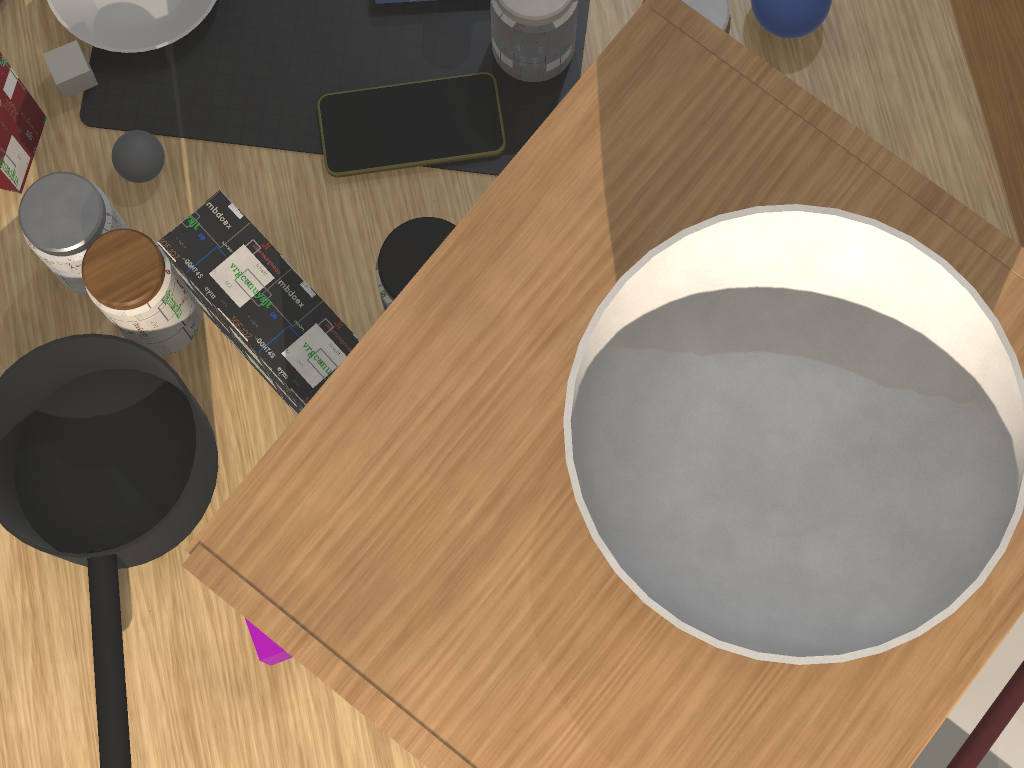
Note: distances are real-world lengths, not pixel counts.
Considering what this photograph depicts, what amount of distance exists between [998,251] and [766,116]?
0.392 ft

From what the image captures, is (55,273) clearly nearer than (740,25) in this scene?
Yes

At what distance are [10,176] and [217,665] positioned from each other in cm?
42.8

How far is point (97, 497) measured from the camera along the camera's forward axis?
1372 millimetres

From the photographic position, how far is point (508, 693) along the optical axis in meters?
0.727

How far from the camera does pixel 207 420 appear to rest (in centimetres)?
137.3

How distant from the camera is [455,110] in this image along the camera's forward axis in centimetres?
143.6

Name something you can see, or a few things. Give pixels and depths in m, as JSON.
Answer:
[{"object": "box", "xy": [258, 300], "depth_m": 1.210}, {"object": "bowl", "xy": [797, 434], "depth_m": 0.747}]

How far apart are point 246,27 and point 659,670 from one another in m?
0.892

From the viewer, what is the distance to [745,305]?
2.467ft

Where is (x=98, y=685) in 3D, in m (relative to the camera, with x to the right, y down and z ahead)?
(-0.295, 0.215, 1.234)

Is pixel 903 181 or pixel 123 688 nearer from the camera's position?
pixel 903 181

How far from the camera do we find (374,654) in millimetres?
731

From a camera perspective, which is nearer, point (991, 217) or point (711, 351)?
point (711, 351)

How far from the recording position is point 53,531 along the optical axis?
1.366 metres

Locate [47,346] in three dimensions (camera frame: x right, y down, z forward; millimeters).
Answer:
(-350, -28, 1306)

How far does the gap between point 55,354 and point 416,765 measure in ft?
1.376

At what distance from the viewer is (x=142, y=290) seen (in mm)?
1258
